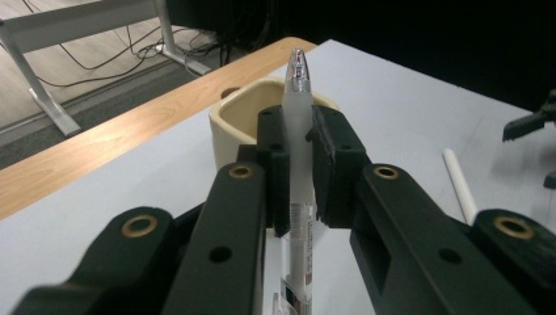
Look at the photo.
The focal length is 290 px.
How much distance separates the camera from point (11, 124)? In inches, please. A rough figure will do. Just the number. 51
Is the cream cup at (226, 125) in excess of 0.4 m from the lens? no
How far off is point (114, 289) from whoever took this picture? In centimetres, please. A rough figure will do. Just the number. 5
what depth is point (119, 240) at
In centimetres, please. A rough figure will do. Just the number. 6
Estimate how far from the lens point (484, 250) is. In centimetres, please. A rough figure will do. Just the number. 6
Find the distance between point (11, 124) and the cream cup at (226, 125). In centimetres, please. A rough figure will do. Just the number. 161
